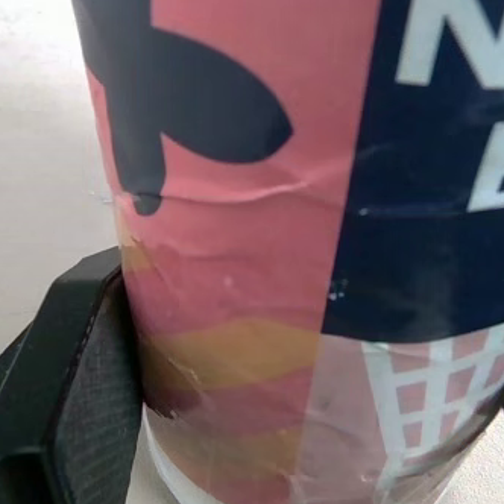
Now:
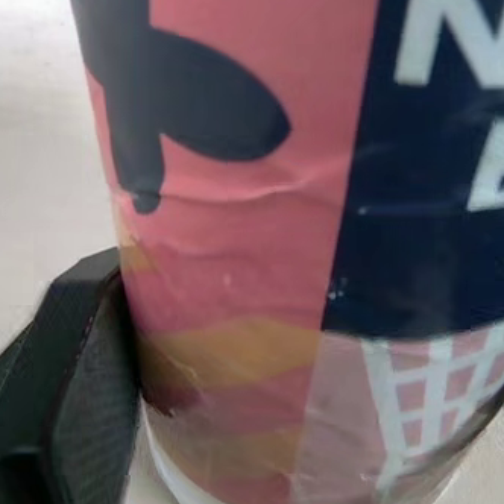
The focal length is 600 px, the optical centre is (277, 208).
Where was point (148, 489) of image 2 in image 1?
[149, 490]
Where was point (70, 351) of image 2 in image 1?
on the gripper
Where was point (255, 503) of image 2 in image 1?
out of view
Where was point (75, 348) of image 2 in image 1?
on the gripper
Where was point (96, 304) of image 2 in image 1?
on the gripper
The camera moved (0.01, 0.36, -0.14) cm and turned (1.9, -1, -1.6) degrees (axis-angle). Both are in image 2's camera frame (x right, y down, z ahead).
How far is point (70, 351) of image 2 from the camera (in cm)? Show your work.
In image 1: it moves with the camera, so can't triangulate
Depth ≈ 6.5 cm
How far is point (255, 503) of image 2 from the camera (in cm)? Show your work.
In image 1: out of view, so can't triangulate
Depth ≈ 7.9 cm
